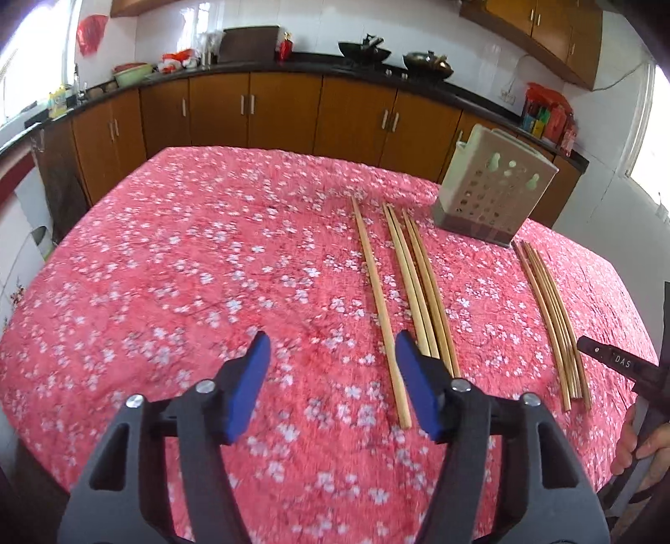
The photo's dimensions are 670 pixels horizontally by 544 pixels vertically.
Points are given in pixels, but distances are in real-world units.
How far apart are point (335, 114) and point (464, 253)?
120.2 cm

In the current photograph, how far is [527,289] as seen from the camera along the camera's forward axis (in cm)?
25.9

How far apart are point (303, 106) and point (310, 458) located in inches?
55.45

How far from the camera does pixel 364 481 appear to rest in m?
0.115

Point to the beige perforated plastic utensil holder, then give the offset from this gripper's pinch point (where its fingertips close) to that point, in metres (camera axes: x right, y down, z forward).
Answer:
(498, 188), offset (0.199, -0.138, 0.124)

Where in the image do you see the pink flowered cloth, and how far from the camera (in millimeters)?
(188, 260), 209 millimeters

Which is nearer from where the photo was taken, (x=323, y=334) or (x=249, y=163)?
(x=323, y=334)

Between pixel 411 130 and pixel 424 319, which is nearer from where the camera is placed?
pixel 424 319

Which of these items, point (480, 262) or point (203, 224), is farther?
point (480, 262)

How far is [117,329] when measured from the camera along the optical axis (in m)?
0.147

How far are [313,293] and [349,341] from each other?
5.0 cm

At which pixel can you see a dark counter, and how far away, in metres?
[318,60], 1.299 metres

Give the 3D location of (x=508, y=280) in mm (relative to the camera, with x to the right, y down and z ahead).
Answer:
(214, 9, 263)

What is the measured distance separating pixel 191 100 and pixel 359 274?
1.521 metres

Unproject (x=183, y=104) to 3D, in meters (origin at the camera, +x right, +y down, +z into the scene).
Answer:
(-0.868, -0.974, 1.054)

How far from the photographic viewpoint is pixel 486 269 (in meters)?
0.271

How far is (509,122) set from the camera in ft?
3.537

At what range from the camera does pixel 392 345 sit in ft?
0.594

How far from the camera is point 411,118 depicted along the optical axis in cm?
114.4

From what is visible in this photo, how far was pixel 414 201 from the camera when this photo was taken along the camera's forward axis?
1.135ft
